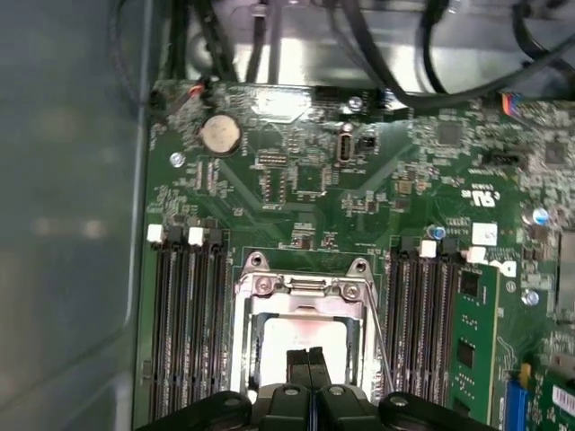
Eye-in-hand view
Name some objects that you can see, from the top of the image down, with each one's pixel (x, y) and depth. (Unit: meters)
1. black cable: [356, 19], 0.135 m
2. black cable: [260, 21], 0.209 m
3. black cable: [219, 48], 0.203 m
4. black cable: [431, 72], 0.198 m
5. silver screw: [355, 103], 0.192 m
6. silver screw: [176, 159], 0.192 m
7. green motherboard: [433, 243], 0.173 m
8. black memory slot: [199, 277], 0.190 m
9. silver screw: [263, 285], 0.186 m
10. black memory slot: [217, 286], 0.190 m
11. silver screw: [349, 291], 0.186 m
12. silver screw: [529, 297], 0.189 m
13. black memory slot: [162, 297], 0.189 m
14. black memory slot: [180, 307], 0.190 m
15. silver screw: [398, 400], 0.104 m

